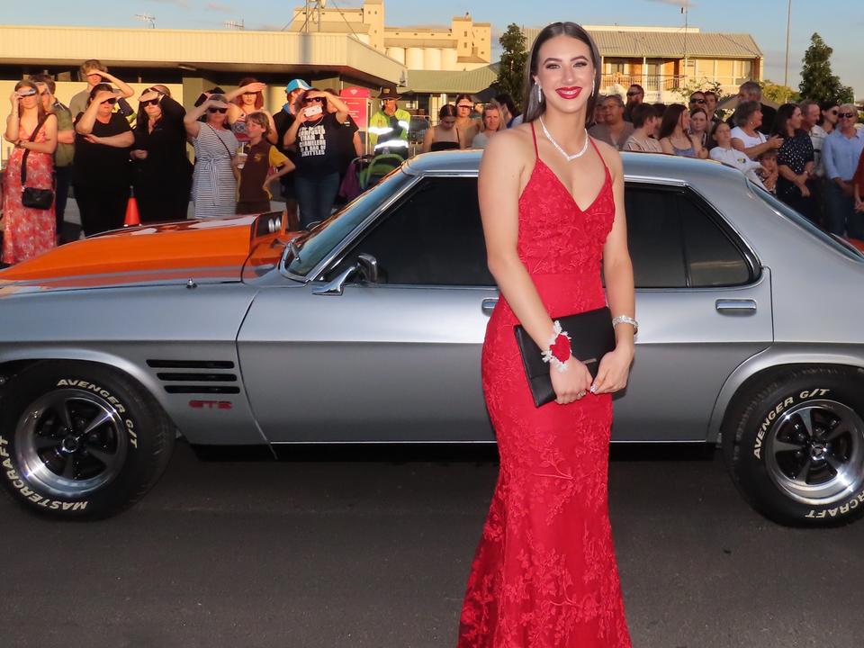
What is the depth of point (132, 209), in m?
10.062
